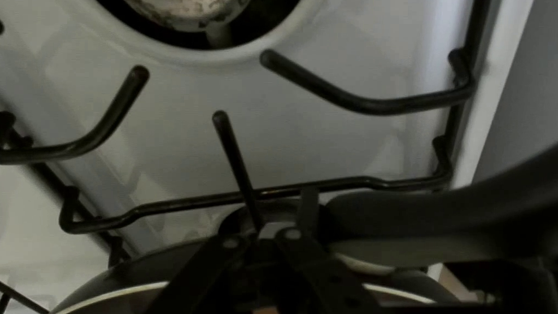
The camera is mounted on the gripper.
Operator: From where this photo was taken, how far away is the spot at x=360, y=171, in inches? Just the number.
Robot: 9.9
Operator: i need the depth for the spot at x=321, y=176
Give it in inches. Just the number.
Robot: 10.0
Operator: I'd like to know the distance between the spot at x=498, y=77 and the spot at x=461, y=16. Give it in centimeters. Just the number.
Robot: 3.7
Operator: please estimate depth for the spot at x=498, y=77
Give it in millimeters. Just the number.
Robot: 188
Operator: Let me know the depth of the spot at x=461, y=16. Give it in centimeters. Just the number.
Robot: 17.4
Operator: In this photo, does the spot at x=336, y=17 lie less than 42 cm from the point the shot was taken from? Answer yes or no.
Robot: yes
